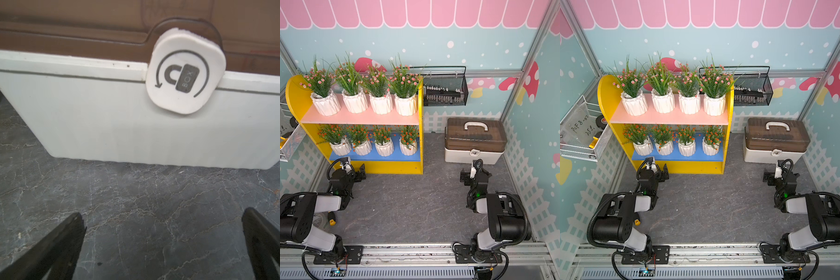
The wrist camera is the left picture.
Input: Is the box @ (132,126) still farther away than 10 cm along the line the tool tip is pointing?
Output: no
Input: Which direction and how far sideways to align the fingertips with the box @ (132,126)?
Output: 2.8 cm to the left
